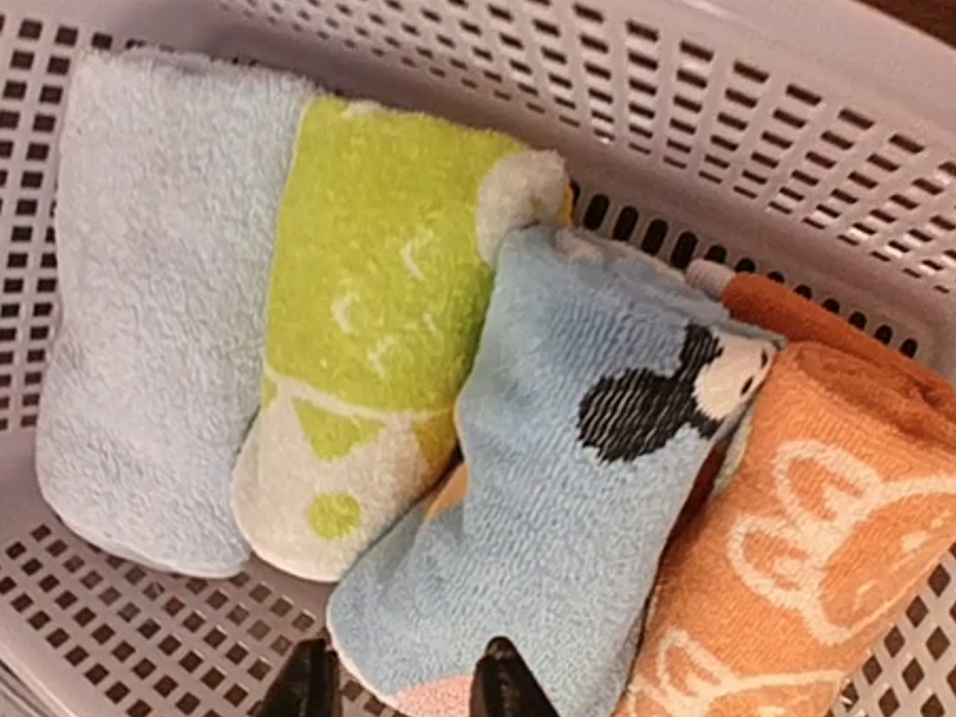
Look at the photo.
Q: Please give the horizontal and the vertical move that line up the jaws with the light blue terry towel at (609, 372).
A: Right: 4.1 centimeters and up: 1.7 centimeters
Q: am I lined up on the yellow-green towel at (403, 202) to within 2.2 centimeters
(yes/no)
A: No
Q: How far does the camera sit from the yellow-green towel at (403, 202)?
A: 16.9 centimeters
Q: Is the fingertip distance to the peach-orange towel at (870, 467) shorter than 16 centimeters? (yes/no)
A: Yes
Q: If I want the fingers aimed exactly at the white perforated plastic basket at (742, 117), how do I shift them without going forward?
A: Right: 6.9 centimeters and up: 6.5 centimeters
Q: How far forward until the jaws are level with the white perforated plastic basket at (742, 117)?
A: 7.1 centimeters
